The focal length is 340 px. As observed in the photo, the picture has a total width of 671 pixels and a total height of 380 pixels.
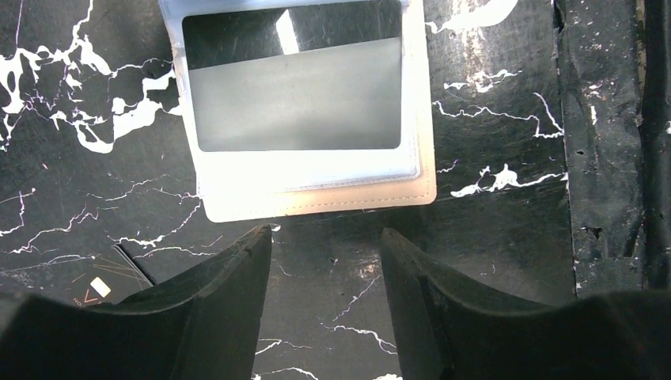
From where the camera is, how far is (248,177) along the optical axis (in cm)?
15.9

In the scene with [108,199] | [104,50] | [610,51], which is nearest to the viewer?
[610,51]

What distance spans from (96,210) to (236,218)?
0.081 meters

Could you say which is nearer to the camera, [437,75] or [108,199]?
[437,75]

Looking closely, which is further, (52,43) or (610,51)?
(52,43)

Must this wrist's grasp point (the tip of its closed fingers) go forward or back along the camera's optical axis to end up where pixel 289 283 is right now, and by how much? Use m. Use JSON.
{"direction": "forward", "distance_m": 0.023}

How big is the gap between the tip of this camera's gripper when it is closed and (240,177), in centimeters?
4.7

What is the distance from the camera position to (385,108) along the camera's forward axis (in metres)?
0.137

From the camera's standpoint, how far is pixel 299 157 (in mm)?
151

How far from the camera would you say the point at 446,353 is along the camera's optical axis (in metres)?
0.066

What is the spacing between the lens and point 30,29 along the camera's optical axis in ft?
0.519

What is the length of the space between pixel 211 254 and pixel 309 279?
5.2cm

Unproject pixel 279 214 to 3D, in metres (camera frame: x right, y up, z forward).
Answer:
(-0.023, -0.010, 0.162)

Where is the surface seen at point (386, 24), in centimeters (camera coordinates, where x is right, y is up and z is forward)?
(2.2, 6.3, 12.8)

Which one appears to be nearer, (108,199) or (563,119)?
(563,119)

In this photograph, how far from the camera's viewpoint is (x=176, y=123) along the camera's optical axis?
0.520 ft

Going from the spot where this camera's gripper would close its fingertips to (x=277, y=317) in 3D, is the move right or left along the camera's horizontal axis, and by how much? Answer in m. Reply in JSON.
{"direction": "left", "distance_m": 0.025}

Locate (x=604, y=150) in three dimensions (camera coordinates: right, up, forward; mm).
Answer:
(114, 18, 140)

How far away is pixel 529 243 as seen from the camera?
0.145 m

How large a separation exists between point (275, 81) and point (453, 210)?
9.3 cm

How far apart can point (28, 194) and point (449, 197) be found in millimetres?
221

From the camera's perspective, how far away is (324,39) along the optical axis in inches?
5.27

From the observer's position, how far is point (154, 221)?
0.176 metres

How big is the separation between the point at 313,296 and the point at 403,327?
7.6 centimetres

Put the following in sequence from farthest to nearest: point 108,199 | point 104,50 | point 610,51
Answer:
1. point 108,199
2. point 104,50
3. point 610,51

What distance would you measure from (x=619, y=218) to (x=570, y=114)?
0.166 ft

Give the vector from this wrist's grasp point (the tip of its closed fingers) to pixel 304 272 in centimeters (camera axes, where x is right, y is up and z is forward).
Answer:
(-1.0, -2.1, 2.0)
